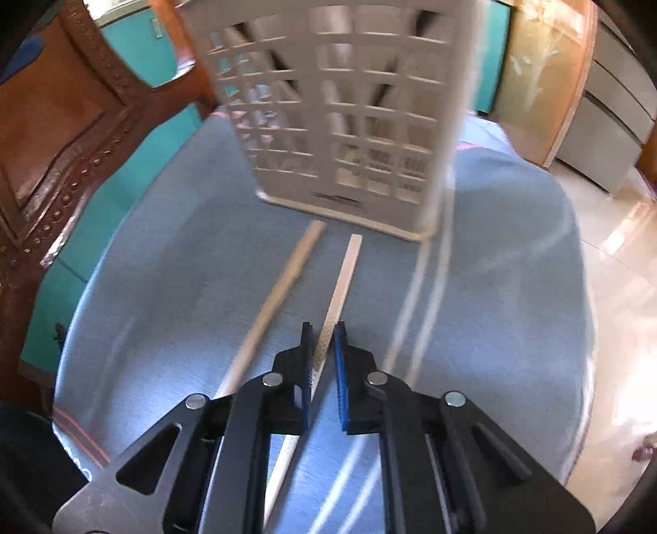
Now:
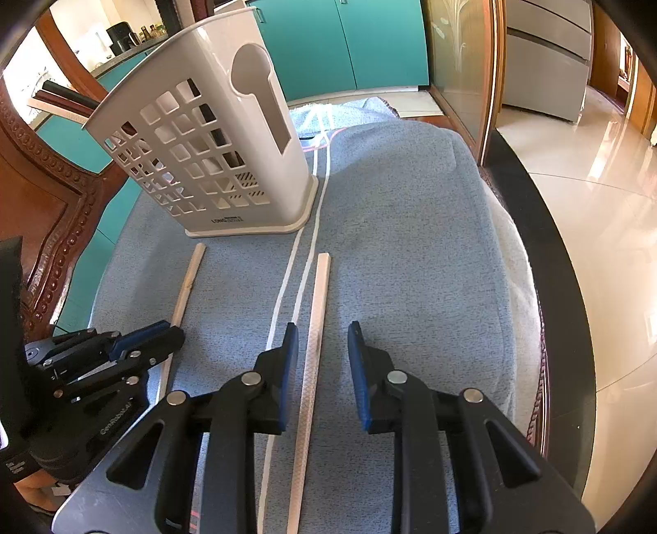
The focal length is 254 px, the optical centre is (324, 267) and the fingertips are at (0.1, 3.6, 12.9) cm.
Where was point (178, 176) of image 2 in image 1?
[309, 122]
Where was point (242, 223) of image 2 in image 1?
[357, 210]
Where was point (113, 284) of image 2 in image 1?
[138, 233]
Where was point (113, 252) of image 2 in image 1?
[149, 189]
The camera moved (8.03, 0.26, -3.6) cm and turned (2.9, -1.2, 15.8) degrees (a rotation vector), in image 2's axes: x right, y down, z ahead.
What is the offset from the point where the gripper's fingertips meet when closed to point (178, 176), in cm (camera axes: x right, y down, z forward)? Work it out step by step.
Match in image 1: (309, 122)
Lens distortion: too large to triangulate
Depth by eye ≈ 15.0 cm
Right of the camera ≈ -10.4 cm
Down from the camera ≈ -6.4 cm
Offset = (right, down, depth) − fingertips = (-10.4, -6.4, 15.0) − (0.1, 3.6, 12.9) = (-10.5, -10.0, 2.1) cm
Would the fingertips close on that exact spot? no
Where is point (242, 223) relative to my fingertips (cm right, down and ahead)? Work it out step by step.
Match in image 1: (357, 210)
Lens distortion: small
Corrected for the turn = (357, 210) rotated by (-2.9, 1.2, -15.8) degrees = (347, 216)
Shift in x = 347 − 242 = 105 px
Pixels from centre = 347 − 324 = 23 px
Depth = (focal length × move right − pixels from centre × move ahead) / shift = (254 × 8.03 − 23 × (-3.6)) / 105 = (2039.62 − (-82.8)) / 105 = 2122.42 / 105 = 20.2 cm
Right of the camera ≈ -6.9 cm
Down from the camera ≈ -3.7 cm
Offset = (right, down, depth) − fingertips = (-6.9, -3.7, 20.2) − (0.1, 3.6, 12.9) = (-7.0, -7.3, 7.3) cm
Would the fingertips close on that exact spot? no
